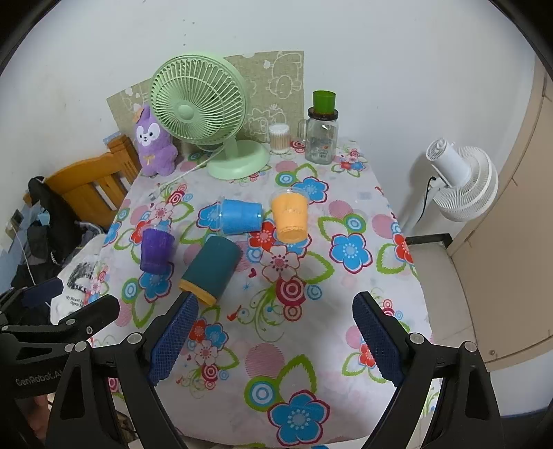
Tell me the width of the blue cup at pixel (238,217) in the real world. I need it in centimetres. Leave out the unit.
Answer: 7.6
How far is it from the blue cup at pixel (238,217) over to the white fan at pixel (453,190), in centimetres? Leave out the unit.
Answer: 68.0
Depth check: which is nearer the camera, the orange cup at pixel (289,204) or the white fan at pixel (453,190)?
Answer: orange cup
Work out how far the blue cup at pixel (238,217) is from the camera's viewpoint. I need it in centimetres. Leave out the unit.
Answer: 37.1
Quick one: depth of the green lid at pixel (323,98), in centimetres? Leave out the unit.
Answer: 39.1
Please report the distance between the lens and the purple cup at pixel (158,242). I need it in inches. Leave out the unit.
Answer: 13.7
